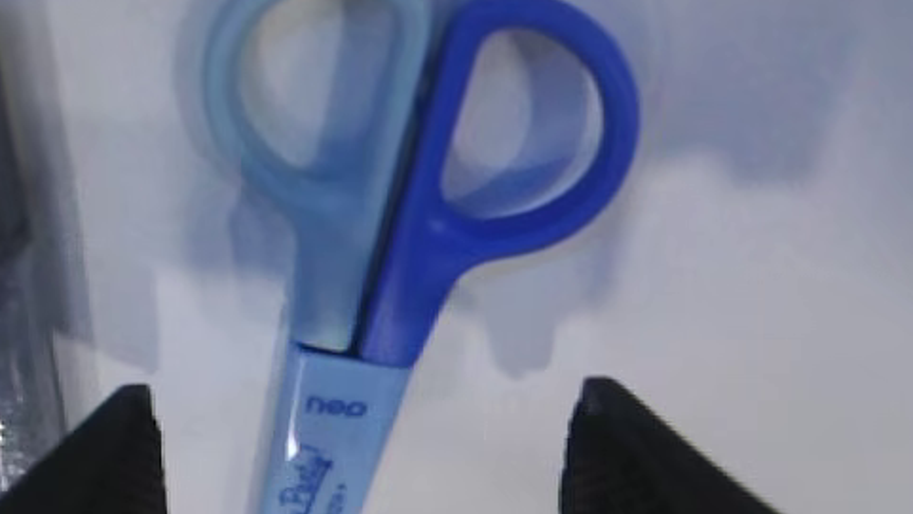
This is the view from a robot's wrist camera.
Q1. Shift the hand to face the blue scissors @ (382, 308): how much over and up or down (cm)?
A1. 0.4 right, 1.0 up

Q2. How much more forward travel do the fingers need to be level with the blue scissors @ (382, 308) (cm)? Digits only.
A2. 0.9

